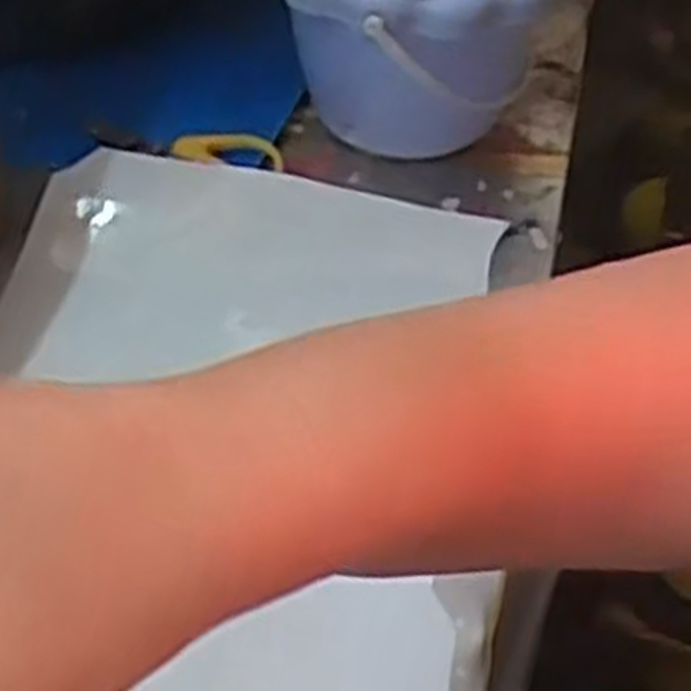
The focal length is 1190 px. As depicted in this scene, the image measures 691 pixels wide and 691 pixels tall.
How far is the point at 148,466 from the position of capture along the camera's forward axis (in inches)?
7.52

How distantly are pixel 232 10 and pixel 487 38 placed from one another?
7.84 inches

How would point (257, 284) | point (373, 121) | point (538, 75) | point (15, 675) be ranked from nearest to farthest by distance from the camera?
point (15, 675)
point (257, 284)
point (373, 121)
point (538, 75)

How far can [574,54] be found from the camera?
0.71 m

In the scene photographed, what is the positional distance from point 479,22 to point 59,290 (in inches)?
9.72

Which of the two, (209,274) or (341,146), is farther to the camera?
(341,146)

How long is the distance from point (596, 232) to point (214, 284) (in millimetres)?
734

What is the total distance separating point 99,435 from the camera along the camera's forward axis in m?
0.19

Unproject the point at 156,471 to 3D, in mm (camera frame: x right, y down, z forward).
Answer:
(-30, 20, 191)

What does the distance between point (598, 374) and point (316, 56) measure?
374mm

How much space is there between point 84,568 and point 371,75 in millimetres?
441

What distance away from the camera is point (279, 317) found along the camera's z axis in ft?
1.84

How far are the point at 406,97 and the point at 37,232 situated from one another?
197 mm

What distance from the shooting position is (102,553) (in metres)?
0.18

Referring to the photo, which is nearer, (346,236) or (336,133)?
(346,236)

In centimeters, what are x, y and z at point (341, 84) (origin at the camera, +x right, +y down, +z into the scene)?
(-0.2, -13.3, 61.2)

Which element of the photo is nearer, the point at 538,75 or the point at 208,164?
the point at 208,164

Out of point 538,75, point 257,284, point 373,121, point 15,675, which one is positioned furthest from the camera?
point 538,75

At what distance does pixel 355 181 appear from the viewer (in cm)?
62.9

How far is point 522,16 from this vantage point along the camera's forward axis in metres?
0.56

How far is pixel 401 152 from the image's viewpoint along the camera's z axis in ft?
2.12

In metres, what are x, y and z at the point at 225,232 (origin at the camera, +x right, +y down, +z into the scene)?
(-0.057, -0.054, 0.574)

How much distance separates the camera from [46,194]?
59.9cm
